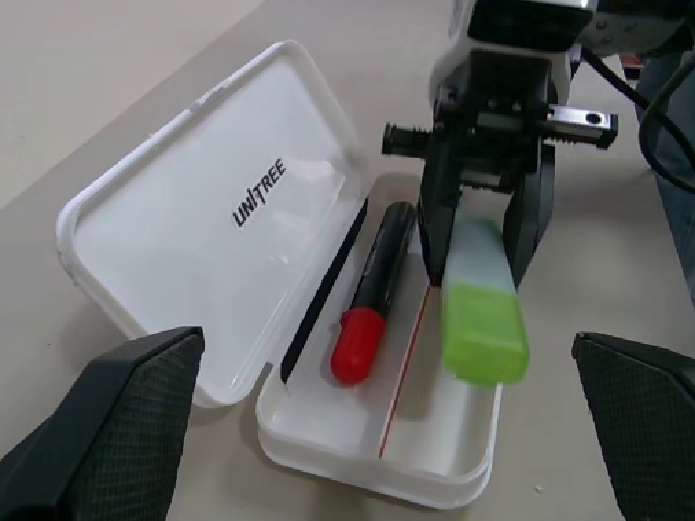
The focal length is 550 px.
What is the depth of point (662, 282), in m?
0.279
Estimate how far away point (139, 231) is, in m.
0.189
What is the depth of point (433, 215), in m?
0.216
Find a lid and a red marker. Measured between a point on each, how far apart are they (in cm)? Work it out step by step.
Lid: at (214, 228), depth ≈ 22.2 cm
Red marker: at (361, 333), depth ≈ 23.2 cm
Gap in the image plane ≈ 7.4 cm
Depth gap = 23.2 - 22.2 = 1.0 cm
Straight-line distance = √(gap in the image plane² + depth gap²) = √(7.4² + 1.0²) = 7.5 cm
